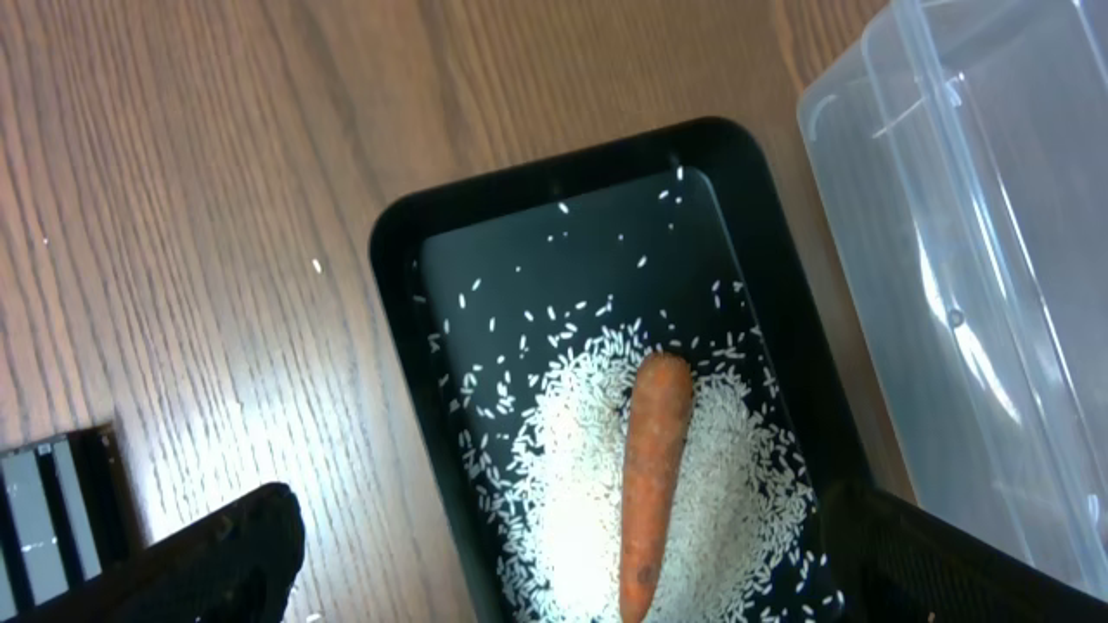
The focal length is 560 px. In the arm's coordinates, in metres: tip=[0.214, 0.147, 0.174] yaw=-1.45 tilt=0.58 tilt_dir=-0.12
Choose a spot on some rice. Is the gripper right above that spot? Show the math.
Rice: at (572, 504)
Spot straight below the gripper: (497, 422)
Offset right in the image ≈ 0.037 m
Offset up in the image ≈ -0.040 m
Image right, in the arm's axes = (cos(yaw), sin(yaw)) = (cos(-1.45), sin(-1.45)) = (0.121, -0.993)
Image up, in the arm's axes = (-sin(yaw), cos(yaw)) = (0.993, 0.121)
Move = offset right × image right + offset up × image up = 0.037 × (0.121, -0.993) + (-0.040) × (0.993, 0.121) = (-0.035, -0.042) m
New position = tip + move = (0.214, 0.147) + (-0.035, -0.042) = (0.179, 0.105) m
Distance to move = √((-0.035)² + (-0.042)²) = 0.055 m
Lined up (within 0.02 m)? 0.055 ≥ 0.02, so no
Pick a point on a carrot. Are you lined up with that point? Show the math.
Carrot: at (653, 468)
Spot straight below the gripper: (497, 422)
Offset right in the image ≈ 0.070 m
Offset up in the image ≈ -0.019 m
Image right, in the arm's axes = (cos(yaw), sin(yaw)) = (cos(-1.45), sin(-1.45)) = (0.121, -0.993)
Image up, in the arm's axes = (-sin(yaw), cos(yaw)) = (0.993, 0.121)
Move = offset right × image right + offset up × image up = 0.070 × (0.121, -0.993) + (-0.019) × (0.993, 0.121) = (-0.010, -0.072) m
New position = tip + move = (0.214, 0.147) + (-0.010, -0.072) = (0.204, 0.075) m
Distance to move = √((-0.010)² + (-0.072)²) = 0.073 m
Lined up (within 0.02 m)? 0.073 ≥ 0.02, so no
